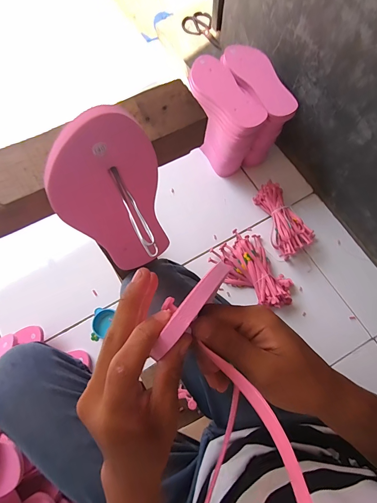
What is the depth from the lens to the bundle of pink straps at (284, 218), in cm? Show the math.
Edges: (259, 190), (302, 249)
Real size parallel to the image plane ≈ 19.9 cm
Apparent size = √((302 − 259)² + (249 − 190)²) = 73 px
Focal length ≈ 310 px
Distance from the camera = focal length × real size / apparent size = 310 × 19.9 / 73 = 84.5 cm
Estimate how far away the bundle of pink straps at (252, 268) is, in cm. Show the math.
Edges: (233, 230), (287, 305)
Real size parallel to the image plane ≈ 23.7 cm
Apparent size = √((287 − 233)² + (305 − 230)²) = 92 px
Distance from the camera = focal length × real size / apparent size = 310 × 23.7 / 92 = 79.9 cm
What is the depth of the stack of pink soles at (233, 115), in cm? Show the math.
Edges: (218, 58), (218, 175)
Real size parallel to the image plane ≈ 31.9 cm
Apparent size = 175 − 58 = 117 px
Distance from the camera = focal length × real size / apparent size = 310 × 31.9 / 117 = 84.5 cm
